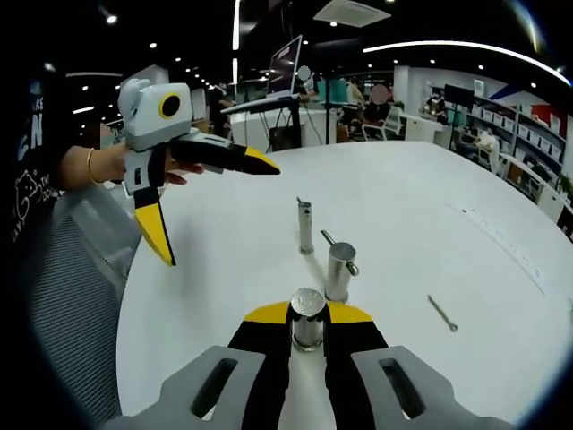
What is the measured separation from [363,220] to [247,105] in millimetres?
508

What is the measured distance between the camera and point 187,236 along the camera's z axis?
254 mm

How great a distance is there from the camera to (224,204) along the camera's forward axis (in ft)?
1.06

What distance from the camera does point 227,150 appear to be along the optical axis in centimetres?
19.3

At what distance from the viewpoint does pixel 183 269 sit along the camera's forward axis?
0.658 feet

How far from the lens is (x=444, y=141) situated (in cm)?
268.0

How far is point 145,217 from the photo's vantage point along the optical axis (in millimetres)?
119

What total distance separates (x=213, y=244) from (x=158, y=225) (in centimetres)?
12.1

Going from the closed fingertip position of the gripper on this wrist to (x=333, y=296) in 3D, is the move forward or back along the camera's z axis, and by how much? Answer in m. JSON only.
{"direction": "forward", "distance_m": 0.030}

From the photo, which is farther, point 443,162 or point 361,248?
point 443,162

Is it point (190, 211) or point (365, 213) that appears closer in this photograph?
point (365, 213)

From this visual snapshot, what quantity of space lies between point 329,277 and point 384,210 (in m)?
0.19

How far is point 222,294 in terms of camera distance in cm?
17.5

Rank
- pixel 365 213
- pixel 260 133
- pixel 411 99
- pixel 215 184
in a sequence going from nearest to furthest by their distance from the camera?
pixel 365 213
pixel 215 184
pixel 260 133
pixel 411 99

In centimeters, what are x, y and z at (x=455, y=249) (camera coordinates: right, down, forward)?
(22.3, 4.4, 19.9)

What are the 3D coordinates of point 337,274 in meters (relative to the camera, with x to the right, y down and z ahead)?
(0.029, 0.042, 0.136)

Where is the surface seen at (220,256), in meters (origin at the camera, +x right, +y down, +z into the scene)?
(-0.098, 0.048, 0.220)

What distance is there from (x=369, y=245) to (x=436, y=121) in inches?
180.63

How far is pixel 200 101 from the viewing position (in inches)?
151.91

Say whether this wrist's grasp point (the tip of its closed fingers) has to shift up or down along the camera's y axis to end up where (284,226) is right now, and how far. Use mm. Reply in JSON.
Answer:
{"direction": "up", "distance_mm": 51}

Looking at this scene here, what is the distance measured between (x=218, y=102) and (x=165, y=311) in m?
3.65

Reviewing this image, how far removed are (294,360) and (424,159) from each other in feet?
2.17

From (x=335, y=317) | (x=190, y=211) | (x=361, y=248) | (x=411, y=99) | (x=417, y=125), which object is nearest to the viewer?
(x=335, y=317)

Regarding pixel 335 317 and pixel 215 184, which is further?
pixel 215 184

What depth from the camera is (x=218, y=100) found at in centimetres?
271.5

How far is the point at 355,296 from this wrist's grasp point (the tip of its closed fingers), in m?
0.07

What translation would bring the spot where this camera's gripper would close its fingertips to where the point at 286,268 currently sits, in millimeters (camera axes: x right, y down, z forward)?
(-17, -7, 77)
